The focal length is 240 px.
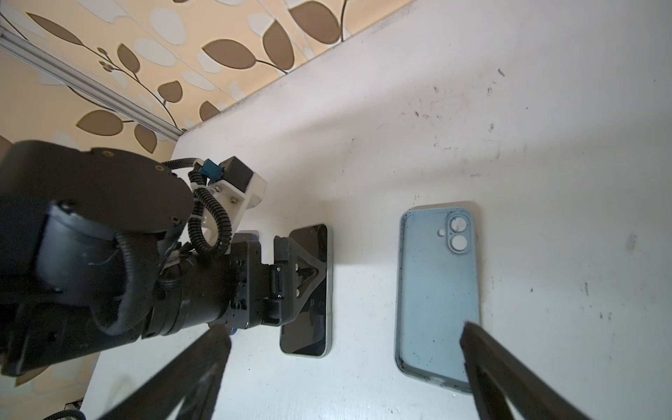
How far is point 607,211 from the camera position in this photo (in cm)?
18.4

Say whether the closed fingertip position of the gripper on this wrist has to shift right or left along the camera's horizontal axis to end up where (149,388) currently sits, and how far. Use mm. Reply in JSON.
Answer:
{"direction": "left", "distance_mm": 54}

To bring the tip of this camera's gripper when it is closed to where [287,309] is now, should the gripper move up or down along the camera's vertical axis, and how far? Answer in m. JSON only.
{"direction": "down", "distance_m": 0.035}

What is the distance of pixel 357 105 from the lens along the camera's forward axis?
0.378m

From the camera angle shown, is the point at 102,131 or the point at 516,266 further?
the point at 102,131

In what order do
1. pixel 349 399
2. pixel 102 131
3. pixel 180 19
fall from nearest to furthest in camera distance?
pixel 349 399 < pixel 180 19 < pixel 102 131

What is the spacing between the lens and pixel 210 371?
86mm

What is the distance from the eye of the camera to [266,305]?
0.684 ft

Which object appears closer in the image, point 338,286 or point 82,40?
point 338,286

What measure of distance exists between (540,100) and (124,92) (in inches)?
37.04

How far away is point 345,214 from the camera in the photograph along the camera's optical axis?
12.59 inches

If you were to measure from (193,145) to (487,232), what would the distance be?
77.4cm

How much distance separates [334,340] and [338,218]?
13.8cm

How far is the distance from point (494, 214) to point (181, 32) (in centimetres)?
66.5

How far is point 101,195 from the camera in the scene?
4.84 inches

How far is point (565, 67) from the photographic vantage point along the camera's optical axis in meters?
0.234

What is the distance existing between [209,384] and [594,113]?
330 millimetres

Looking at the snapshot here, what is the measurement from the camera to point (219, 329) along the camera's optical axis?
92mm

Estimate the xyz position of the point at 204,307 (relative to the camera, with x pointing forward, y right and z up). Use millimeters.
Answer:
(196, -114, -79)

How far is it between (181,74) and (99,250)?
2.105 feet

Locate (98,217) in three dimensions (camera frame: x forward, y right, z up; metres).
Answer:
(0.116, -0.120, -0.005)

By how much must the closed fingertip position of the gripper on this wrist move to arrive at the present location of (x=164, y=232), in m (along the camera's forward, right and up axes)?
(0.042, -0.104, 0.036)

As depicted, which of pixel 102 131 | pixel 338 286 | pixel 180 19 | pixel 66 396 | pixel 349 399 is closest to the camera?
pixel 349 399

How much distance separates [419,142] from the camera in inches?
11.62

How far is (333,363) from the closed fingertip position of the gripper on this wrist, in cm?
20.1

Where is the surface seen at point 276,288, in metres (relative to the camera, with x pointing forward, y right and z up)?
(0.210, -0.058, -0.069)

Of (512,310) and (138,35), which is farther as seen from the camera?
(138,35)
